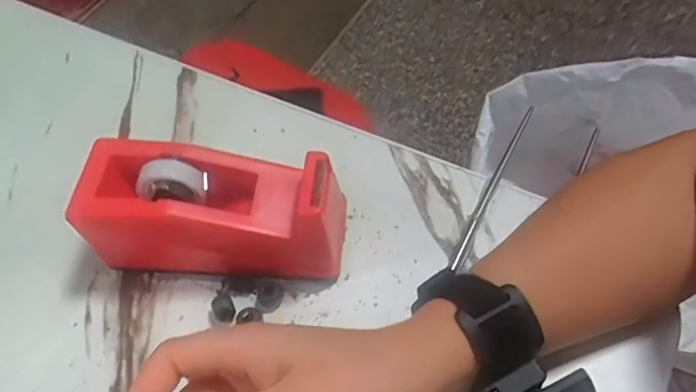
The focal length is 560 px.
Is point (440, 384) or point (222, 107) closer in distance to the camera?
point (440, 384)

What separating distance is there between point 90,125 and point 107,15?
1376 millimetres

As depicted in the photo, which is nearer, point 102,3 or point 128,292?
point 128,292

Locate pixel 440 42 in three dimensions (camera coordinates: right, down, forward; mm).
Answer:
(234, -387, 1403)

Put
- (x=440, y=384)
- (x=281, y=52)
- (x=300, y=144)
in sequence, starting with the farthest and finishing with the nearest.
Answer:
1. (x=281, y=52)
2. (x=300, y=144)
3. (x=440, y=384)

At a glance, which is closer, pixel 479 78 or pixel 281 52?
pixel 479 78

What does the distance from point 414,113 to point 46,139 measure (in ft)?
3.204

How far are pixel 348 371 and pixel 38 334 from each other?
224mm

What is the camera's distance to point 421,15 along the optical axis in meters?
1.422

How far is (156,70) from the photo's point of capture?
0.458 metres

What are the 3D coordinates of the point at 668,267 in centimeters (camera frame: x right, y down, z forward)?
(17.3, 3.9, 30.1)

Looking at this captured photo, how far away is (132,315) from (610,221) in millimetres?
286

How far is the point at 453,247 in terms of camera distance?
0.358m

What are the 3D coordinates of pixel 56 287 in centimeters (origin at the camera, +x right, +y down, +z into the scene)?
(-18.8, 5.9, 36.0)

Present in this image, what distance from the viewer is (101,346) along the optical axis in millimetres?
336

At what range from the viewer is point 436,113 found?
1.312 m

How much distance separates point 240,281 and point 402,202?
0.386 ft

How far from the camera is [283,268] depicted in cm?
34.0

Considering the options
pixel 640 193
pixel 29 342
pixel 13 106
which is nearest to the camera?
pixel 640 193

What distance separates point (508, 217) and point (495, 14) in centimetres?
119.1

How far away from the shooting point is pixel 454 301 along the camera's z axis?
0.866ft

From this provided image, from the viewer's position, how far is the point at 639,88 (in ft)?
1.776

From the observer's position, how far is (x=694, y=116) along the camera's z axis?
54.7 centimetres
